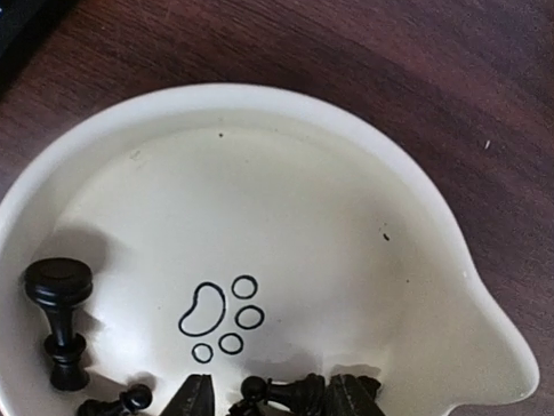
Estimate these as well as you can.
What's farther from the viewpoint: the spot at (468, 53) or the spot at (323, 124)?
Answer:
spot at (468, 53)
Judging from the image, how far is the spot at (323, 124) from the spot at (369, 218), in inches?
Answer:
1.7
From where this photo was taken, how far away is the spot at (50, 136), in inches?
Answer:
4.0
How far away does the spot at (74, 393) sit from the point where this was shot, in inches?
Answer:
4.0
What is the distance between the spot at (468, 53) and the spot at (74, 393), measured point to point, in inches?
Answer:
6.8
